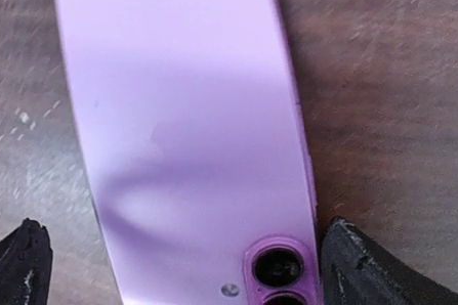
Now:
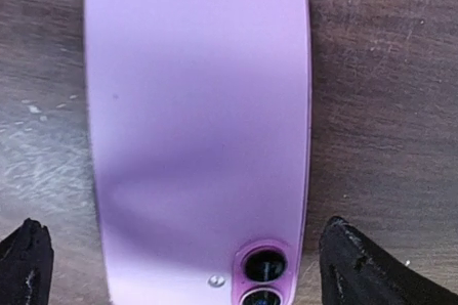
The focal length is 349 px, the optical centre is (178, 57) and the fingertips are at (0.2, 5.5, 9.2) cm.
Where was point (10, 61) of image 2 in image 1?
[6, 74]
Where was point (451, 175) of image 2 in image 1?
out of view
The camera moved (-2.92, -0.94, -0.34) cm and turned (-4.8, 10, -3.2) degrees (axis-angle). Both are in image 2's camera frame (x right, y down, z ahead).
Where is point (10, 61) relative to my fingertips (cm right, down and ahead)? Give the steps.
Same point in image 1: (6, 74)
Lens distortion: significant, but it mostly cancels in the depth
Corrected for the turn = (6, 74) rotated by (4.8, -10, 3.2) degrees = (-78, 32)
Parallax in x = -78 - 10 = -88 px
Pixels from centre = -78 - 178 = -256 px
Depth = (focal length × move right - pixels from centre × move ahead) / parallax = (349 × (-2.92) - (-256) × (-0.34)) / (-88) = (-1019.08 - 87.04) / (-88) = -1106.12 / (-88) = 12.6 cm
Right of the camera ≈ -6.6 cm
Down from the camera ≈ 0.2 cm
From the fingertips = (right, down, depth) - fingertips = (-6.6, 0.2, 12.6) - (0.2, 5.5, 9.2) = (-6.8, -5.3, 3.4) cm
Between the fingers? no
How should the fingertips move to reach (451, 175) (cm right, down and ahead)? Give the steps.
Same point in image 1: out of view, so can't triangulate
Depth ≈ 10.2 cm
Right of the camera ≈ 10.8 cm
Down from the camera ≈ 4.7 cm
From the fingertips = (right, down, depth) - fingertips = (10.8, 4.7, 10.2) - (0.2, 5.5, 9.2) = (10.6, -0.8, 1.0) cm
Between the fingers? no
